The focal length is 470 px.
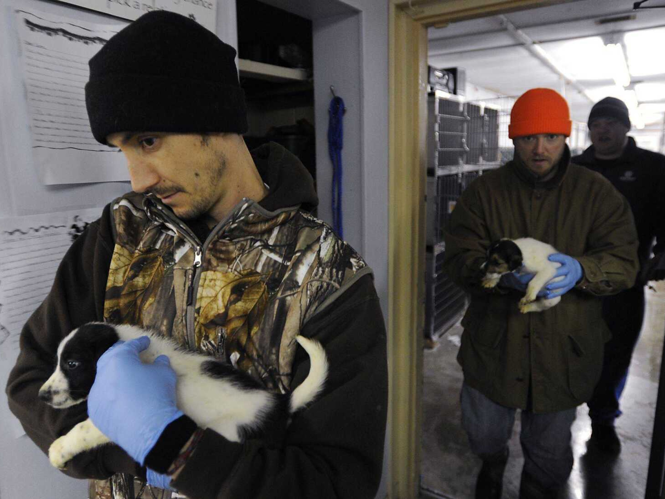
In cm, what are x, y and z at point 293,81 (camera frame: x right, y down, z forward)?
(-18, -76, 211)

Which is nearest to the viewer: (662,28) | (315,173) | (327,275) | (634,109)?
(327,275)

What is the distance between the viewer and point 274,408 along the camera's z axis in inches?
30.8

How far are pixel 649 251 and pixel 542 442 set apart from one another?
4.63 ft

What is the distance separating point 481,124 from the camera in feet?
14.3

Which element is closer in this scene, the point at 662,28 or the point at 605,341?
the point at 605,341

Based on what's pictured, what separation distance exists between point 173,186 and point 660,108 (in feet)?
47.6

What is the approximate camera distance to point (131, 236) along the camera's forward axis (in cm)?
90

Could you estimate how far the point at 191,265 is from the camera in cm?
87

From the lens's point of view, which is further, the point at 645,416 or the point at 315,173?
the point at 645,416

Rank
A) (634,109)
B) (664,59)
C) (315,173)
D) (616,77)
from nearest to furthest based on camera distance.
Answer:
(315,173) → (664,59) → (616,77) → (634,109)

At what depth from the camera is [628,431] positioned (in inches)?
106

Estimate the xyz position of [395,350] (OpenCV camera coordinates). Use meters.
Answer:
(0.27, 0.43, 1.98)

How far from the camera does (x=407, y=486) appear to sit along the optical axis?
2.14 meters

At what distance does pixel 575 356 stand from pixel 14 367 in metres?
1.72

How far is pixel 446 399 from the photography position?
3.13m

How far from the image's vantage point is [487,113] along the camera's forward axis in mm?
4432

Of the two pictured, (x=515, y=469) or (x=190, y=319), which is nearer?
(x=190, y=319)

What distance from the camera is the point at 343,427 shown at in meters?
0.71

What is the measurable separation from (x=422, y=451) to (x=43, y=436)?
220cm

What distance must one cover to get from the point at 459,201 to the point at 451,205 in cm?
210

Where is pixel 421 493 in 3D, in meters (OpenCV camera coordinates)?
(0.43, 1.17, 2.23)

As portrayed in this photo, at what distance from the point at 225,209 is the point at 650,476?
6.02ft
